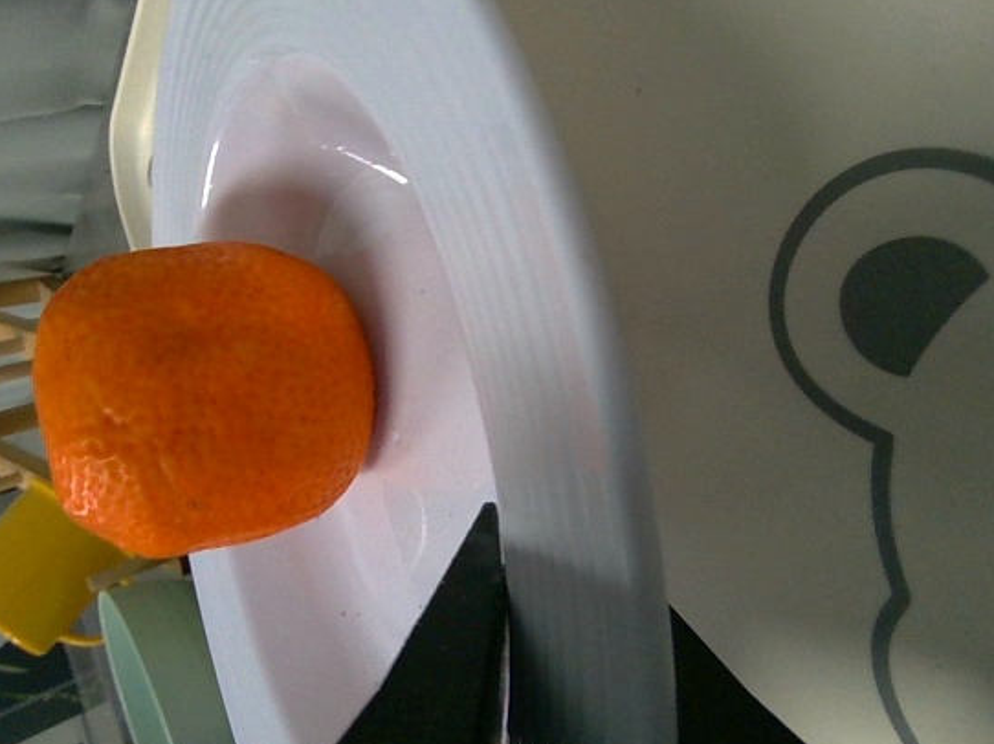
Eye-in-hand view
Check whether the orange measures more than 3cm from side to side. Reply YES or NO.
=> YES.
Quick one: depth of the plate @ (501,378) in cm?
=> 7.4
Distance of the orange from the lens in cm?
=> 13.8
